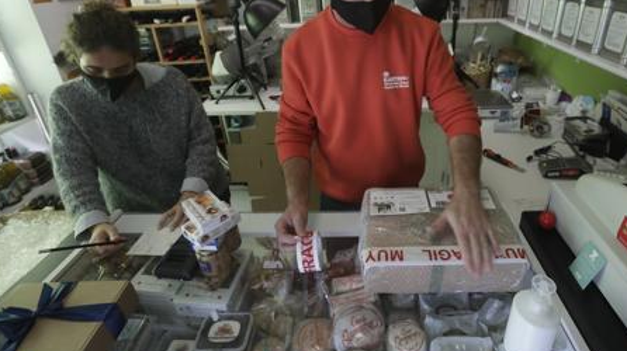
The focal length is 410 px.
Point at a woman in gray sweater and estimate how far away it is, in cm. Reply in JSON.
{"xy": [125, 131], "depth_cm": 108.9}
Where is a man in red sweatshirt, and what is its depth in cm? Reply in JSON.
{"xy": [371, 94], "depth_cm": 94.2}
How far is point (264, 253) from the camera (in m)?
0.787
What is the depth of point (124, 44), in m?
1.005
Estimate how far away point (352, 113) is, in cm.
95.9
